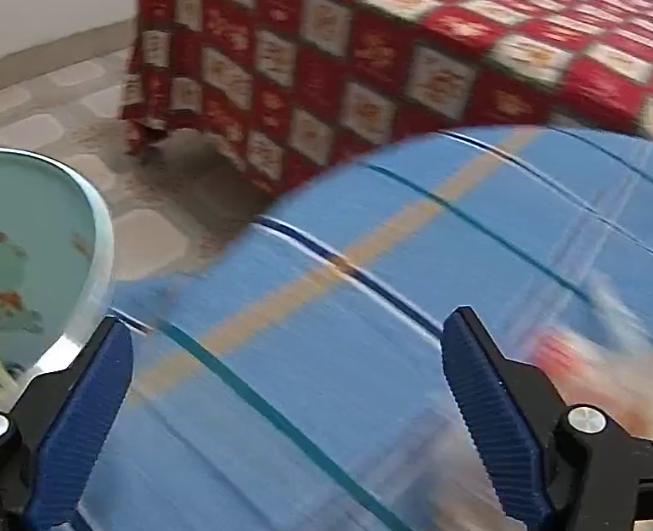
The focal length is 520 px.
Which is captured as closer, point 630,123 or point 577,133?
point 577,133

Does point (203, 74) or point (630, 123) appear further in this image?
point (203, 74)

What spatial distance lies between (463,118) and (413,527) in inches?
22.16

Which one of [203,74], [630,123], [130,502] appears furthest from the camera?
[203,74]

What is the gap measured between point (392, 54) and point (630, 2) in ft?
2.48

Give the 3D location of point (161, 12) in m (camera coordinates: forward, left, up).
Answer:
(0.946, 0.336, 0.513)

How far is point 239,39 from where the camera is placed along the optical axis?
84.2 cm

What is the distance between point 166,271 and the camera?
3.439ft

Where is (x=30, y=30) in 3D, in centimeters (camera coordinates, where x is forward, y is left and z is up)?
(146.0, 101.9, 78.3)

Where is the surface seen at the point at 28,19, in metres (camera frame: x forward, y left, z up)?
(1.432, 1.016, 0.811)

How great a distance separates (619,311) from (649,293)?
0.03 meters

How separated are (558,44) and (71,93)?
1.49m

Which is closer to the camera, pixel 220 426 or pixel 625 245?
pixel 220 426

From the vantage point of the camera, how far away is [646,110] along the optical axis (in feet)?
1.61

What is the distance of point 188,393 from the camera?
7.26 inches

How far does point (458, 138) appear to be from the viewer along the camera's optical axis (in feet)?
1.15

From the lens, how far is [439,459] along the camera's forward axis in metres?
0.18

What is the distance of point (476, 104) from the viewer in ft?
2.00

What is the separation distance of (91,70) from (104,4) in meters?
0.26

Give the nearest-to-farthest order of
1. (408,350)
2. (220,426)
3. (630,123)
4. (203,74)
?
(220,426) < (408,350) < (630,123) < (203,74)

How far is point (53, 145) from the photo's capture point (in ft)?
4.27

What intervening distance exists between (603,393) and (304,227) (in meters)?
0.16

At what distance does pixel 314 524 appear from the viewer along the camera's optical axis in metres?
0.16
